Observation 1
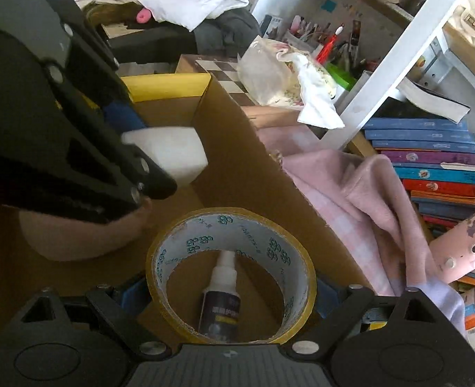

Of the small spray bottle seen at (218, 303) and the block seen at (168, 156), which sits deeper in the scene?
small spray bottle

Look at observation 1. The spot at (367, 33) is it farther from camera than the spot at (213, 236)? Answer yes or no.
yes

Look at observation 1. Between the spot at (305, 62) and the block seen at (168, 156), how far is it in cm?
24.2

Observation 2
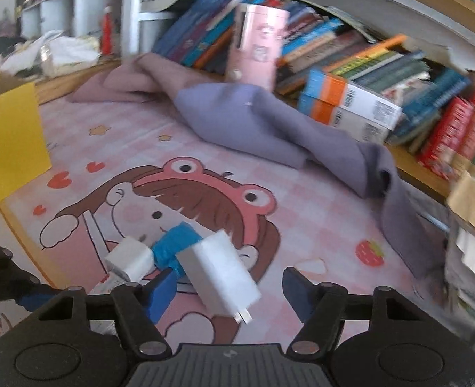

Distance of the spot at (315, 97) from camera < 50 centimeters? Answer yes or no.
yes

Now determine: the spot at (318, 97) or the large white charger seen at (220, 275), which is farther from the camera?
spot at (318, 97)

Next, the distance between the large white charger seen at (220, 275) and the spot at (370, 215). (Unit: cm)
23.1

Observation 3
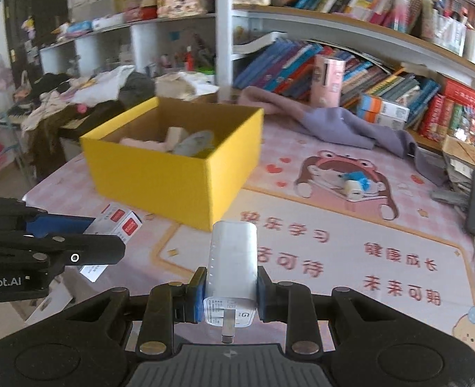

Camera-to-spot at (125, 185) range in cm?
37.9

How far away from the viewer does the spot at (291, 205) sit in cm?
42.2

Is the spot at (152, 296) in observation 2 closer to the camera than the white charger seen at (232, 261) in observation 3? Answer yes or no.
yes

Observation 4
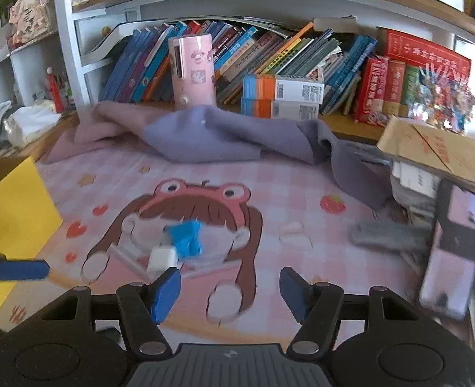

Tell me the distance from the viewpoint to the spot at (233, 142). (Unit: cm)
42.3

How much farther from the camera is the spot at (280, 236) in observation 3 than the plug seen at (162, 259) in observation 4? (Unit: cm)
11.8

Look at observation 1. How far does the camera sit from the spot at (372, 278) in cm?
31.4

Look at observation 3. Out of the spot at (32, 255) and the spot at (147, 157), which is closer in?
spot at (32, 255)

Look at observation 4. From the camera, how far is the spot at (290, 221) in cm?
32.3

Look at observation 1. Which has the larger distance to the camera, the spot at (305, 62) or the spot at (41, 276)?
spot at (305, 62)

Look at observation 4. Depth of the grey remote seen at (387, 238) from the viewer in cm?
27.1

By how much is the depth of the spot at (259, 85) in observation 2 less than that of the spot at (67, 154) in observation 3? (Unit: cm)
37.2

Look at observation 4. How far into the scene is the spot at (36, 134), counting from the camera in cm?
45.3

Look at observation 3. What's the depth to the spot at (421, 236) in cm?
37.1

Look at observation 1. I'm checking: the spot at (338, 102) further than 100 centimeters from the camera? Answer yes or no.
no

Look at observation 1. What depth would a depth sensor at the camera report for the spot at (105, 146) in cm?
8.7

